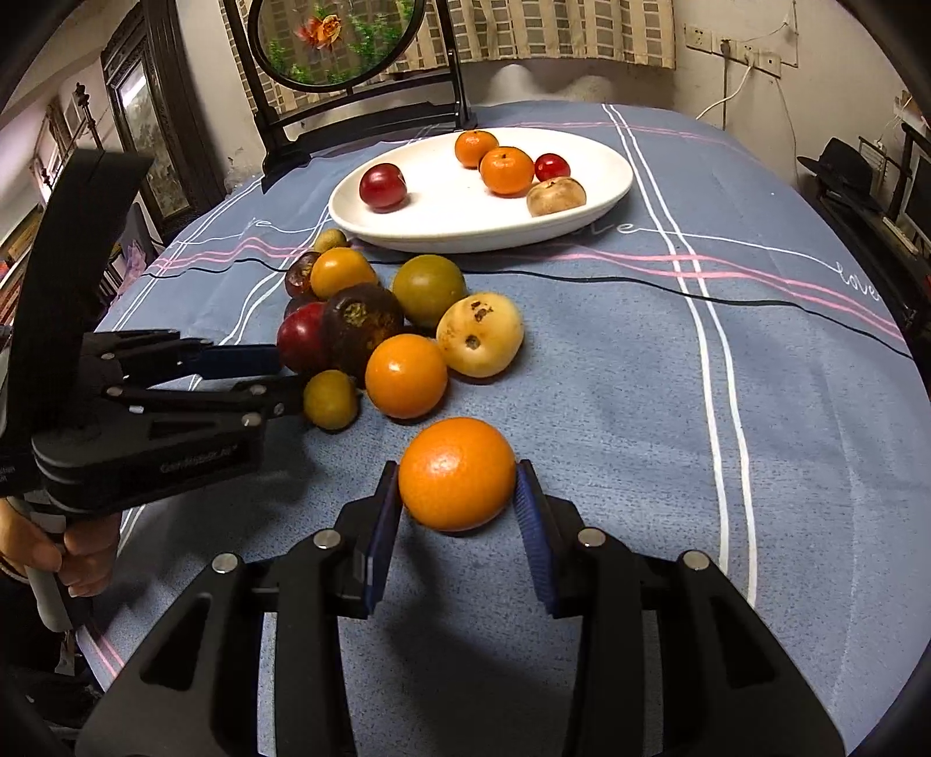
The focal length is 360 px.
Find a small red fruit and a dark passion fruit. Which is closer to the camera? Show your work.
Small red fruit: pixel (383, 187), depth ≈ 26.1 cm
Dark passion fruit: pixel (363, 316), depth ≈ 15.3 cm
Depths: 15.3 < 26.1
Closer: dark passion fruit
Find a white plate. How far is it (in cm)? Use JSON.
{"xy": [451, 213], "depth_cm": 26.1}
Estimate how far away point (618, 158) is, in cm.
24.2
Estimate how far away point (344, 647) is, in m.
0.097
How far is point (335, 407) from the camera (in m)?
0.150
